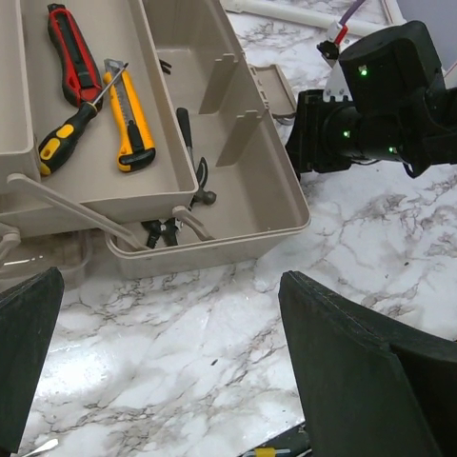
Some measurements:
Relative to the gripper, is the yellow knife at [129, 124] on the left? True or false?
True.

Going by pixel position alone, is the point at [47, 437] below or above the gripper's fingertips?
Below.

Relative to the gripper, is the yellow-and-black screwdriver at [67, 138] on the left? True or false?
True.

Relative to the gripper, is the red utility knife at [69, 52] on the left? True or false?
True.

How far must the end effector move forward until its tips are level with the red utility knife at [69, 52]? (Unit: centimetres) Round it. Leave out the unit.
32

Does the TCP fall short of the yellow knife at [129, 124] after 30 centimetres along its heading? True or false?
False.

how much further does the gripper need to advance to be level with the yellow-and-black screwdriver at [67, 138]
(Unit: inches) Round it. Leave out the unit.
8

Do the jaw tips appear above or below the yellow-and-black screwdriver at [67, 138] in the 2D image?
Below.

